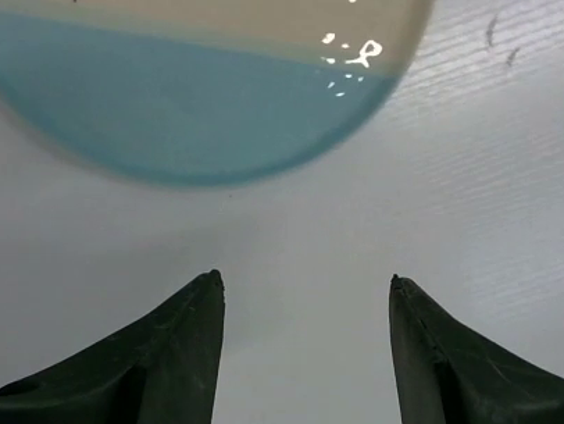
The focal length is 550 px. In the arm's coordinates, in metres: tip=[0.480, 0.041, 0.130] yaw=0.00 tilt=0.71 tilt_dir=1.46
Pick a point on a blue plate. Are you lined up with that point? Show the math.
Blue plate: pixel (163, 25)
Spot straight below the gripper: (297, 221)
Offset right in the picture: about -0.055 m
Offset up in the picture: about 0.086 m
Picture right, in the arm's axes = (cos(yaw), sin(yaw)) = (cos(0.00), sin(0.00)) = (1.000, 0.000)
Picture up, in the arm's axes = (-sin(yaw), cos(yaw)) = (0.000, 1.000)
Move = offset right * picture right + offset up * picture up = -0.055 * (1.000, 0.000) + 0.086 * (0.000, 1.000) = (-0.055, 0.086) m
Goal = tip + move = (0.480, 0.041) + (-0.055, 0.086) = (0.425, 0.127) m
Length of the move = sqrt((-0.055)^2 + 0.086^2) = 0.102 m
Lined up (within 0.02 m)? 0.102 >= 0.02, so no
